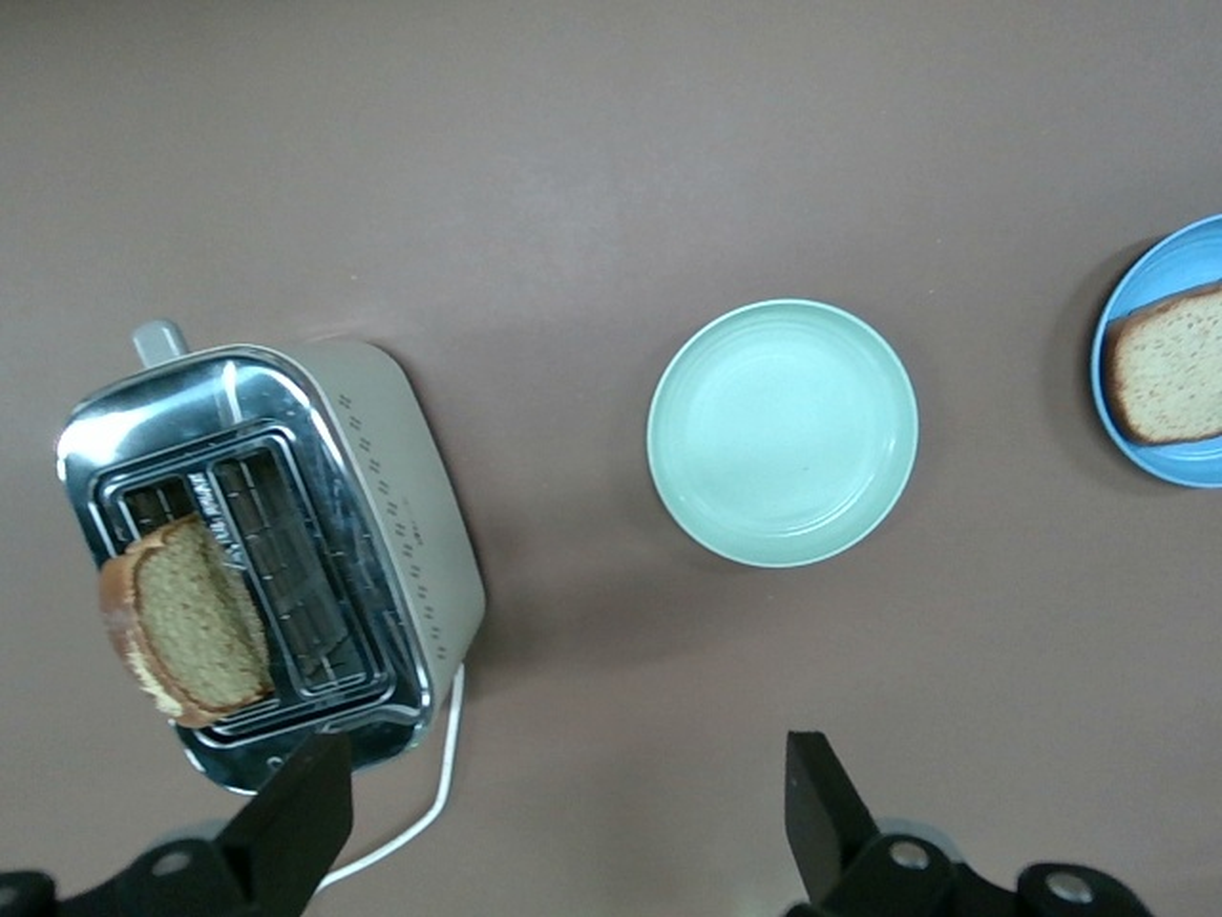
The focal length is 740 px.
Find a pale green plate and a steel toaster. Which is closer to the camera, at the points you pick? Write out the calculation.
Pale green plate: at (783, 432), depth ≈ 55.9 cm
Steel toaster: at (401, 535), depth ≈ 42.8 cm
Comparison: 42.8 < 55.9
Closer to the camera: steel toaster
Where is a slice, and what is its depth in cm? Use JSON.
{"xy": [1175, 363], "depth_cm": 53.1}
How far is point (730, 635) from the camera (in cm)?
59.7
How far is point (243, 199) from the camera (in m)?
0.534
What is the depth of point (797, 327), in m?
0.539
